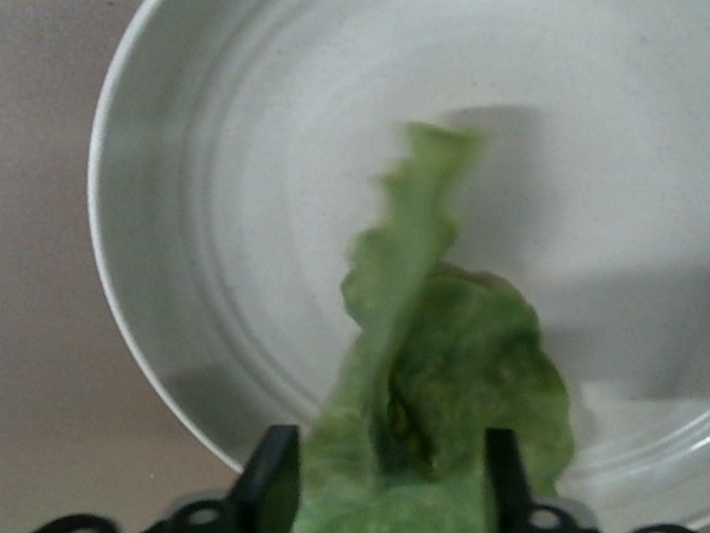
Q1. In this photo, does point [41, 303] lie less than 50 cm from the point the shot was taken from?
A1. yes

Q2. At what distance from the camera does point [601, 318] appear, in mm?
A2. 173 mm

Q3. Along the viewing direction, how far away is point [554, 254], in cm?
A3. 16.7 cm

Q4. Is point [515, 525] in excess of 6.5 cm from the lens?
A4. yes

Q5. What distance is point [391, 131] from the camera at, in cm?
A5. 16.1 cm

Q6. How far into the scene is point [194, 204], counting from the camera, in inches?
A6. 7.1 in

